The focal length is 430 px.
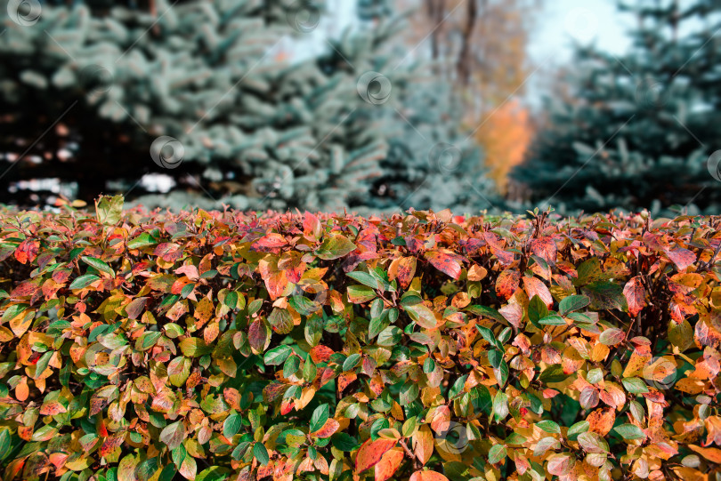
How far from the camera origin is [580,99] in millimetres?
7723

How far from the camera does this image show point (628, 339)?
139 centimetres

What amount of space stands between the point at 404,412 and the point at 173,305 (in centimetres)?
84

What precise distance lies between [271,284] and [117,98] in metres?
4.17

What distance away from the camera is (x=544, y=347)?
1290mm

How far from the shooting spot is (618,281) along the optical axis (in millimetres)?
1366

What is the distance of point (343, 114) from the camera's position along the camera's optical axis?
5234 mm

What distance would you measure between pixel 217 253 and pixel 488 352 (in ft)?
3.04

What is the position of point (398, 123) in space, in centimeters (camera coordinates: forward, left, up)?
(627, -55, 170)

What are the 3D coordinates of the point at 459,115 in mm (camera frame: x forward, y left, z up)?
(12906, -2951, 3731)

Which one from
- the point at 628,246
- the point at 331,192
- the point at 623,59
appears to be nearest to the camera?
the point at 628,246

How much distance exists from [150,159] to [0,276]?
12.6 feet

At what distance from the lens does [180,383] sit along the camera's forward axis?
144cm

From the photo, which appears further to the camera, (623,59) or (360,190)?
(623,59)

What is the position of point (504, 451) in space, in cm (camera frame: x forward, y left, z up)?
(132, -44, -64)

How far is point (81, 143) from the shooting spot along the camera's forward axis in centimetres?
536

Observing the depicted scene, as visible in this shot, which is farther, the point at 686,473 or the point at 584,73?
the point at 584,73

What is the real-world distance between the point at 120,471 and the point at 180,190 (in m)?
3.98

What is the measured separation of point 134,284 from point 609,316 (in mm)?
1674

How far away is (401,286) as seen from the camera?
131 cm

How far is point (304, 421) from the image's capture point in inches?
59.4

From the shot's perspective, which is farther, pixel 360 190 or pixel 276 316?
pixel 360 190

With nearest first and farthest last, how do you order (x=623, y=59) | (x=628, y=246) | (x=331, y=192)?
(x=628, y=246)
(x=331, y=192)
(x=623, y=59)
